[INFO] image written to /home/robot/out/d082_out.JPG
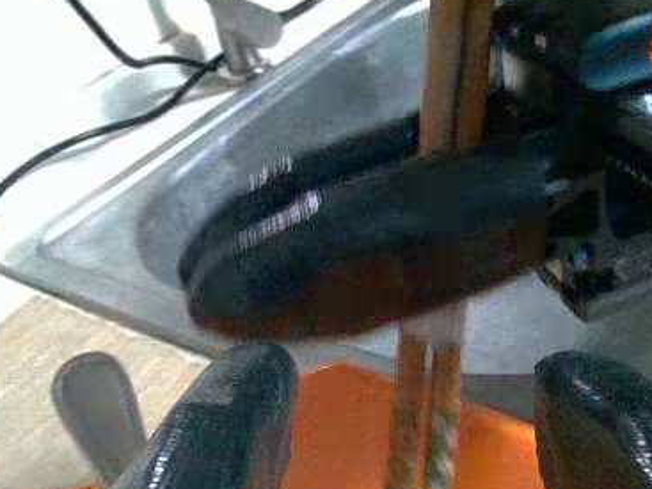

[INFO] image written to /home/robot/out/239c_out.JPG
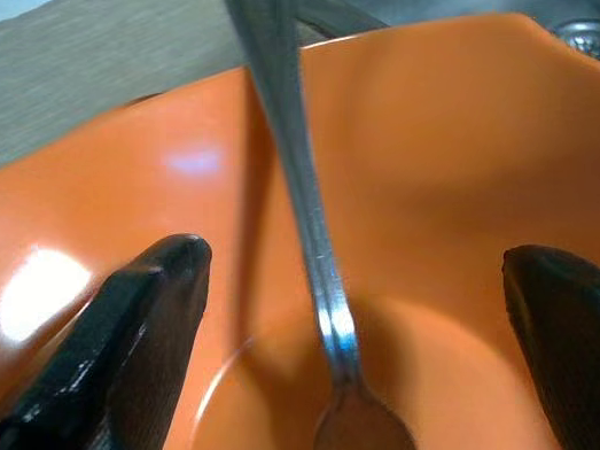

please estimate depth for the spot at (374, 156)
13.0 centimeters
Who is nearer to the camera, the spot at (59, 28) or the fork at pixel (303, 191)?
the fork at pixel (303, 191)
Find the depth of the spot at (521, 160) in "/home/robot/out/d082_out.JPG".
12.1 centimeters
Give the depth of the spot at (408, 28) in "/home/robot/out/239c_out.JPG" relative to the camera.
12.0 centimeters
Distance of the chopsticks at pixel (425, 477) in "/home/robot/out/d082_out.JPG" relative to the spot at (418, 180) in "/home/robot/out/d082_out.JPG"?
7.0 centimeters
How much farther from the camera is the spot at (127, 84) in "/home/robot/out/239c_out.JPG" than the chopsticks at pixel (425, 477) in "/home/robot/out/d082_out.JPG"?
7.9 centimeters
